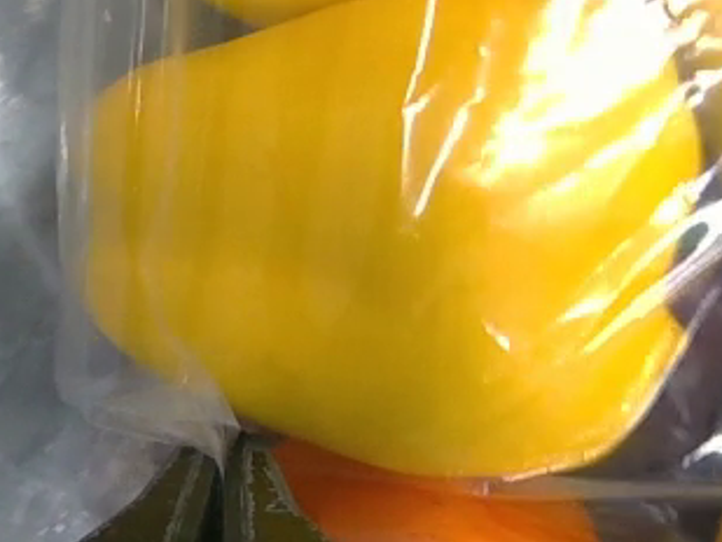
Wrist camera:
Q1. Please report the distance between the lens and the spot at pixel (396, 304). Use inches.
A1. 5.2in, roughly.

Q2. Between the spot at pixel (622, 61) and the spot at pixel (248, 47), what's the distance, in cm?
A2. Just about 5.5cm.

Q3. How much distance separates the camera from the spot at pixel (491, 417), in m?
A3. The depth is 0.134m.

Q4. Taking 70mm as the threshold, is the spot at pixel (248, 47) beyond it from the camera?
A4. yes

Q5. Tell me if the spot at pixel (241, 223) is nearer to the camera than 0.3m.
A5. yes

